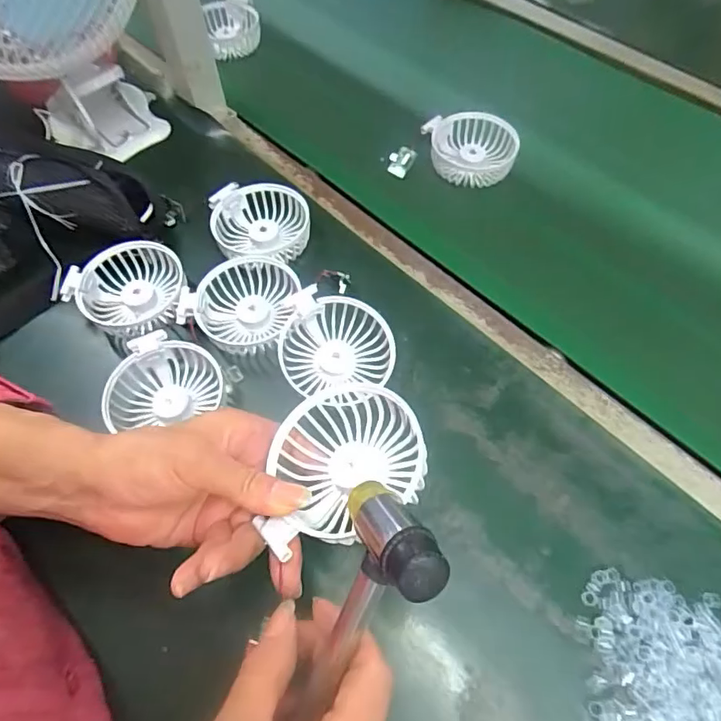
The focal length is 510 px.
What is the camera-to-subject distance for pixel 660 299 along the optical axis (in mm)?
460

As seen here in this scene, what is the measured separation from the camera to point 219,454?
0.875 ft

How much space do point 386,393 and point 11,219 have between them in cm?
40.3

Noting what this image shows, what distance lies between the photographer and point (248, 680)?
21.3cm

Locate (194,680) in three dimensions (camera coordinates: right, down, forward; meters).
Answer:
(-0.105, 0.203, 0.321)

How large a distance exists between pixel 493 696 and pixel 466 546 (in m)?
0.09

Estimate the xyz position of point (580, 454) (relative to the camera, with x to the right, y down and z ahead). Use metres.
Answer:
(0.165, 0.071, 0.381)

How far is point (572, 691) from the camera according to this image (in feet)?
1.02

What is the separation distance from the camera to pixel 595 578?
339 mm

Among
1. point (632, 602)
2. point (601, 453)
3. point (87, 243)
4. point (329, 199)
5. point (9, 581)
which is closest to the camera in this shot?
point (9, 581)

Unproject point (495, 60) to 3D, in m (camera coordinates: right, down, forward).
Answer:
(0.168, -0.376, 0.635)

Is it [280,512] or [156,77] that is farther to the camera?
[156,77]

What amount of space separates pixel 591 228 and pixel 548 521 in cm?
30.9

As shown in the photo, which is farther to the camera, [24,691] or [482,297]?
[482,297]

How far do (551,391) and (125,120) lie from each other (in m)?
0.54

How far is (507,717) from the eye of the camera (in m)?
0.31

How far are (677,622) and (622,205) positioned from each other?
386 mm

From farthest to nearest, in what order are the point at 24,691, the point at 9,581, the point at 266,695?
the point at 9,581 > the point at 24,691 > the point at 266,695

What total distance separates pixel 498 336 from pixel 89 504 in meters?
0.33

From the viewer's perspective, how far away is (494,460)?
383 mm

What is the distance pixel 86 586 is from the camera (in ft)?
1.12

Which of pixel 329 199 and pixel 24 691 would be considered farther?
pixel 329 199

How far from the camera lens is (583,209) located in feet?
1.73
